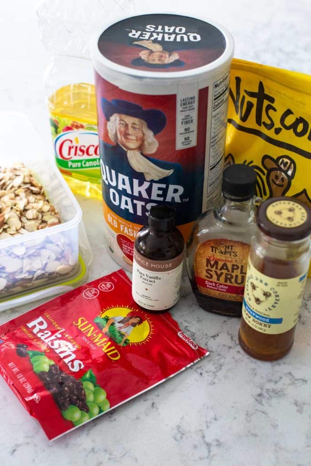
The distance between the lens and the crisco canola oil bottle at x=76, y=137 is 1024 mm.
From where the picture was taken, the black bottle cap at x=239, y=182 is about 824 mm away.
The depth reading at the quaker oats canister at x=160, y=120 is 834 mm.
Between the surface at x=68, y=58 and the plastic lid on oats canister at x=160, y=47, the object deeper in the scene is the surface at x=68, y=58.
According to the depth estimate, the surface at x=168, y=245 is 866 mm from the camera.
